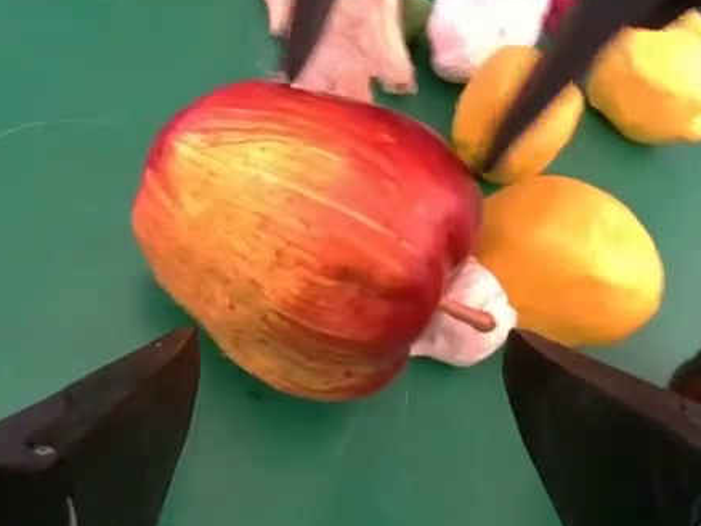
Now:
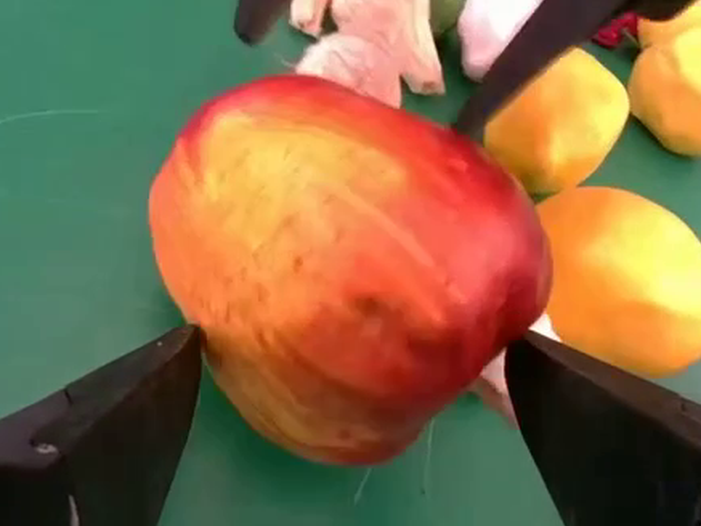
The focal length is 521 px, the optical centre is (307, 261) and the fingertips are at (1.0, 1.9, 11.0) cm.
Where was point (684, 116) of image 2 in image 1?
[638, 107]
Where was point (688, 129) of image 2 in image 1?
[643, 119]
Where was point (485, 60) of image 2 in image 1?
[453, 60]
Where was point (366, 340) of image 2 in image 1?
[348, 302]
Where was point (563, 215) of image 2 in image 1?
[518, 202]
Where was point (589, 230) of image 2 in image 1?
[541, 215]
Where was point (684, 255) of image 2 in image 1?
[623, 235]
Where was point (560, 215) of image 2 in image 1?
[516, 202]
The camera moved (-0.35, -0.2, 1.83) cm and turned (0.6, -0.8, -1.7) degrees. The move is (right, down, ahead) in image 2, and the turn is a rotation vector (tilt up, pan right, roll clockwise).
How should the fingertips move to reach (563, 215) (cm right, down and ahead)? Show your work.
Same point in image 1: (518, 202)
Lens distortion: small
With the camera's turn undone = (518, 202) rotated by (-0.6, 0.8, 1.7) degrees = (528, 214)
Disparity in x = 528 - 563 = -35 px
Pixels from centre = 528 - 307 = 221 px
Depth = (focal length * move right - pixels from centre * move ahead) / disparity = (521 * (-0.35) - 221 * 1.83) / (-35) = (-182.35 - 404.43) / (-35) = -586.78 / (-35) = 16.8 cm
Right of the camera = (x - centre x) * depth / focal length = (563 - 307) * 16.8 / 521 = 8.3 cm
Down from the camera = (y - centre y) * depth / focal length = (215 - 261) * 16.8 / 521 = -1.5 cm
Offset = (right, down, depth) - fingertips = (8.3, -1.5, 16.8) - (1.0, 1.9, 11.0) = (7.3, -3.4, 5.8) cm
Between the fingers? no
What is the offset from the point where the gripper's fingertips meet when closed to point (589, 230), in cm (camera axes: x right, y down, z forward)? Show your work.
Same point in image 1: (541, 215)
Lens distortion: small
With the camera's turn undone = (541, 215) rotated by (-0.6, 0.8, 1.7) degrees = (551, 227)
Disparity in x = 551 - 589 = -38 px
Pixels from centre = 551 - 307 = 244 px
Depth = (focal length * move right - pixels from centre * move ahead) / disparity = (521 * (-0.35) - 244 * 1.83) / (-38) = (-182.35 - 446.52) / (-38) = -628.87 / (-38) = 16.5 cm
Right of the camera = (x - centre x) * depth / focal length = (589 - 307) * 16.5 / 521 = 8.9 cm
Down from the camera = (y - centre y) * depth / focal length = (230 - 261) * 16.5 / 521 = -1.0 cm
Offset = (right, down, depth) - fingertips = (8.9, -1.0, 16.5) - (1.0, 1.9, 11.0) = (7.9, -2.9, 5.5) cm
Between the fingers? no
